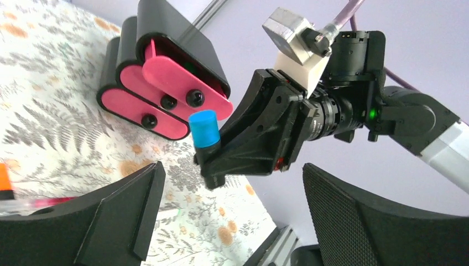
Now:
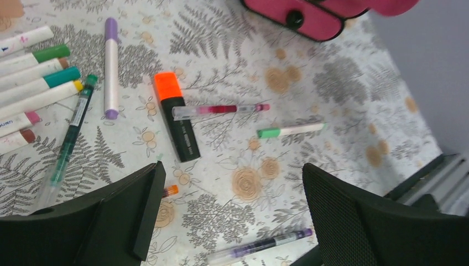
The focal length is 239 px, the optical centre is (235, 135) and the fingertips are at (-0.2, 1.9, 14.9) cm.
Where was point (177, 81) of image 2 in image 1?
[8, 173]
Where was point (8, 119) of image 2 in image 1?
out of view
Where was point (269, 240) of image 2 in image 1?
out of view
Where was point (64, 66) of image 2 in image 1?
out of view
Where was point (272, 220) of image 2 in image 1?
out of view
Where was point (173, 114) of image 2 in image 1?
out of view
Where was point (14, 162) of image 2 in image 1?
out of view
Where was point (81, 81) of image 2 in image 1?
out of view
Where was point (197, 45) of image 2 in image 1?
[43, 137]
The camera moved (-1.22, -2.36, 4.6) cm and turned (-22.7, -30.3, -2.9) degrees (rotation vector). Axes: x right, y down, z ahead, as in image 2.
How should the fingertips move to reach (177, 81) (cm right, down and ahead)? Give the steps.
Match in image 1: (8, 173)
Lens distortion: small, but the shift is too small to rely on once the turn is undone
Estimated depth ≈ 28.3 cm
Right of the camera = (x - centre x) × depth / focal length = (177 - 235) × 28.3 / 239 = -6.9 cm
Down from the camera = (y - centre y) × depth / focal length = (81 - 135) × 28.3 / 239 = -6.4 cm
Offset = (right, down, depth) - fingertips = (-6.9, -6.4, 28.3) - (-0.2, 1.9, 14.9) = (-6.7, -8.3, 13.4) cm
Between the fingers? no
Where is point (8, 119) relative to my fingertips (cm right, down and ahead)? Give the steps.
Match in image 1: out of view, so can't triangulate
Estimated depth ≈ 20.1 cm
Right of the camera ≈ -19.4 cm
Down from the camera ≈ -1.3 cm
Offset = (right, down, depth) - fingertips = (-19.4, -1.3, 20.1) - (-0.2, 1.9, 14.9) = (-19.2, -3.2, 5.2) cm
Between the fingers? no
